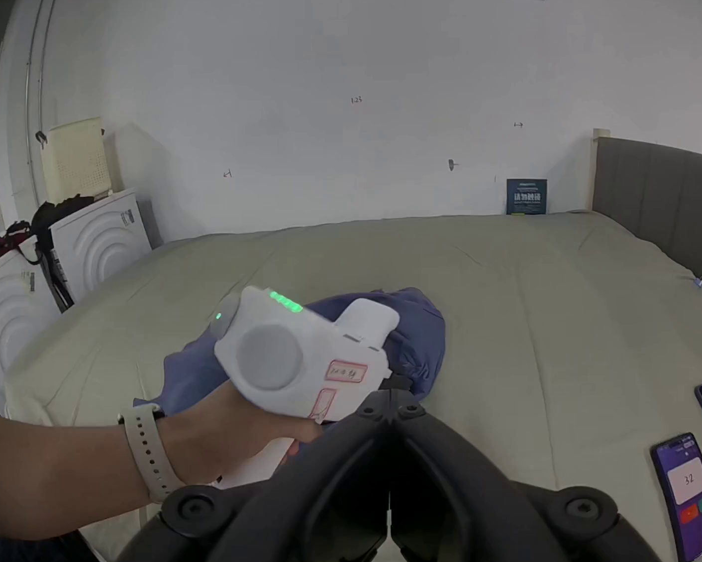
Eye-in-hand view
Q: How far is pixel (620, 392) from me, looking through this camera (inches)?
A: 9.0 in.
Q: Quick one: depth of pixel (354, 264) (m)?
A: 0.699 m.
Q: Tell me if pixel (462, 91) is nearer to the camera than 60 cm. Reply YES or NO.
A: NO.
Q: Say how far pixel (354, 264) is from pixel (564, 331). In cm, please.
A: 49.0 cm.
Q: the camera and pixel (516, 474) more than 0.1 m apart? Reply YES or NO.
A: YES.
